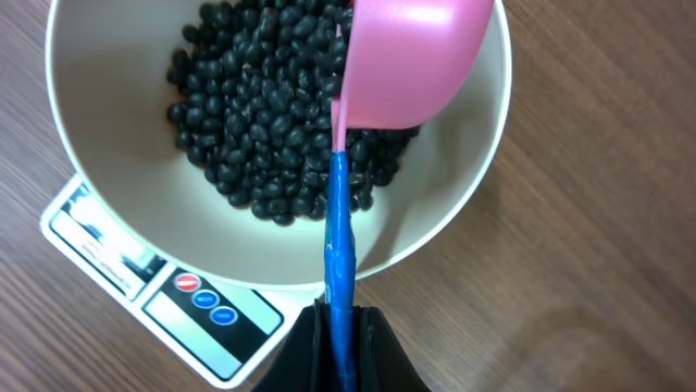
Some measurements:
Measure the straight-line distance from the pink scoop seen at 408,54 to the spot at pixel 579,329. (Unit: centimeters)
23.9cm.
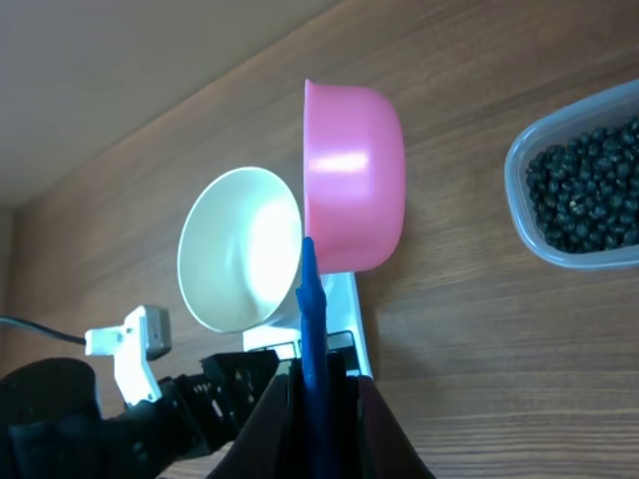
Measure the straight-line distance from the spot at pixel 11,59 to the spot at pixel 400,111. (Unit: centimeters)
52.7cm.
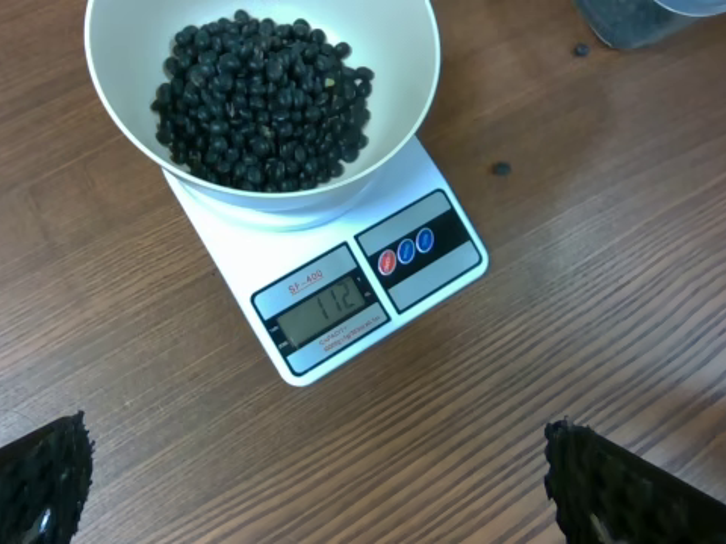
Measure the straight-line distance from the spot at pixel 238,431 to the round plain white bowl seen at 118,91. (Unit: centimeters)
19.5cm.
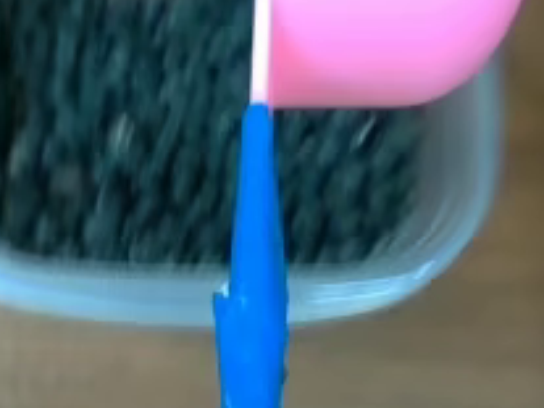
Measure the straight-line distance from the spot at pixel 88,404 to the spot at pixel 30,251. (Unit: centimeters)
6.4cm.
